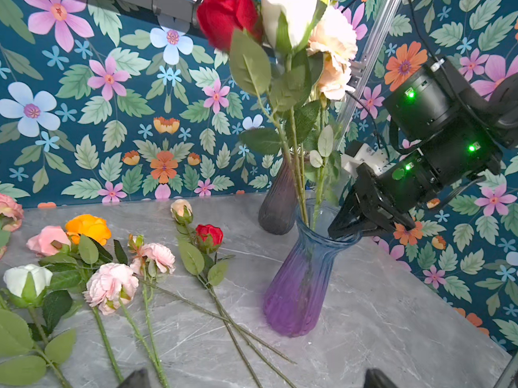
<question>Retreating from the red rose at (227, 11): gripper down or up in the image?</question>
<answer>down</answer>
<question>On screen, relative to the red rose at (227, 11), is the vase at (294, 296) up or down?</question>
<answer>down</answer>
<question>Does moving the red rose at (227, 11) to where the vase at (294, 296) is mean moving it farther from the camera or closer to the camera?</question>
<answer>farther</answer>
